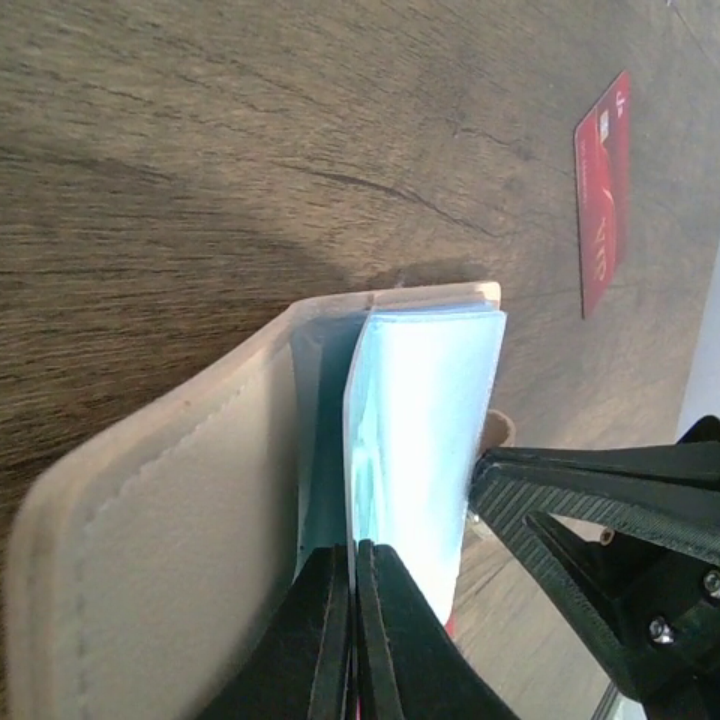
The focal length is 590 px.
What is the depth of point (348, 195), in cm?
11.6
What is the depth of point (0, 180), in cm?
6.8
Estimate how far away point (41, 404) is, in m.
0.077
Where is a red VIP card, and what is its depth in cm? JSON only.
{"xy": [602, 138], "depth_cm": 22.3}
